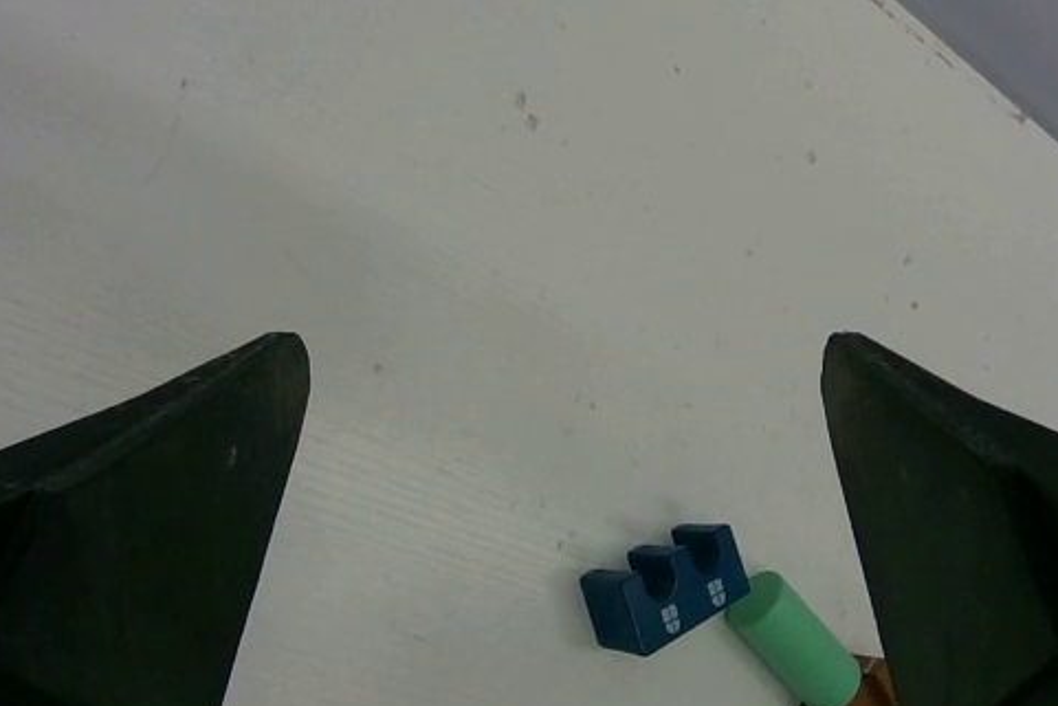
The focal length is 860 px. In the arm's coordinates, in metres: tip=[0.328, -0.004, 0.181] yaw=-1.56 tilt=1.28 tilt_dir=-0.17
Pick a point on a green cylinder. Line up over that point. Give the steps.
Green cylinder: pixel (773, 619)
Going straight down, the gripper lands at: (298, 492)
Gap right in the picture ≈ 0.193 m
Gap up in the picture ≈ -0.041 m
Picture right, in the arm's axes = (cos(yaw), sin(yaw)) = (cos(-1.56), sin(-1.56)) = (0.011, -1.000)
Picture up, in the arm's axes = (-sin(yaw), cos(yaw)) = (1.000, 0.011)
Move = gap right * picture right + gap up * picture up = 0.193 * (0.011, -1.000) + (-0.041) * (1.000, 0.011) = (-0.039, -0.193) m
Goal = tip + move = (0.328, -0.004) + (-0.039, -0.193) = (0.289, -0.197) m
Distance to move = sqrt((-0.039)^2 + (-0.193)^2) = 0.197 m
Lined up before the move (within 0.02 m)? 0.197 >= 0.02, so no
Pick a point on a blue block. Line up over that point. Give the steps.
Blue block: pixel (680, 583)
Going straight down, the gripper lands at: (298, 492)
Gap right in the picture ≈ 0.141 m
Gap up in the picture ≈ -0.029 m
Picture right, in the arm's axes = (cos(yaw), sin(yaw)) = (cos(-1.56), sin(-1.56)) = (0.011, -1.000)
Picture up, in the arm's axes = (-sin(yaw), cos(yaw)) = (1.000, 0.011)
Move = gap right * picture right + gap up * picture up = 0.141 * (0.011, -1.000) + (-0.029) * (1.000, 0.011) = (-0.027, -0.141) m
Goal = tip + move = (0.328, -0.004) + (-0.027, -0.141) = (0.301, -0.145) m
Distance to move = sqrt((-0.027)^2 + (-0.141)^2) = 0.144 m
Lined up before the move (within 0.02 m)? 0.144 >= 0.02, so no
